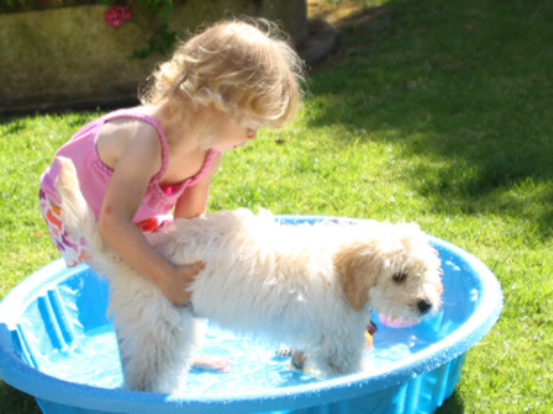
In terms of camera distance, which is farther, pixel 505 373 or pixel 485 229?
pixel 485 229

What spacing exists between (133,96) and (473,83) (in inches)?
105

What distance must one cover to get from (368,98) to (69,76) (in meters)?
2.38

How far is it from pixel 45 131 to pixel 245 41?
11.7 ft

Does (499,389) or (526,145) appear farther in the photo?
(526,145)

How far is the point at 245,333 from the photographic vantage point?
3194 mm

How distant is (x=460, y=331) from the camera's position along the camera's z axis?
3065 millimetres

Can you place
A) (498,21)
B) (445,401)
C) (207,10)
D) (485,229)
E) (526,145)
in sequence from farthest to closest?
1. (498,21)
2. (207,10)
3. (526,145)
4. (485,229)
5. (445,401)

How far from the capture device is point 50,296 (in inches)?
154

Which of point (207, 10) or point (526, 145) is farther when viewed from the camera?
point (207, 10)

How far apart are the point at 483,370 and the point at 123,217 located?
161 cm

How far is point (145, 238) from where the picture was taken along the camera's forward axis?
122 inches

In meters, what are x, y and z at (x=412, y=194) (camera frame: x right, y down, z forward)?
(0.79, -0.07, 5.29)

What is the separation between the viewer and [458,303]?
12.5ft

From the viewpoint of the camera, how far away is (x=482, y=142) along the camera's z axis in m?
5.99

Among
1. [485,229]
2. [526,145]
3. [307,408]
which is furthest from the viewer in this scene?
[526,145]

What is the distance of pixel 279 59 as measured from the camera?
3137mm

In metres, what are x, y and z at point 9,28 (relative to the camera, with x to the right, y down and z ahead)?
(-2.10, -1.41, 6.85)

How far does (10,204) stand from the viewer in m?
5.19

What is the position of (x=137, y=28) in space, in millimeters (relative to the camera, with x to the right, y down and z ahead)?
(-1093, -1410, 6918)

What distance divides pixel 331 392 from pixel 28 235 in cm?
266

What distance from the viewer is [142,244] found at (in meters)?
3.03

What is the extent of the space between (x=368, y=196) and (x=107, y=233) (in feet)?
8.19
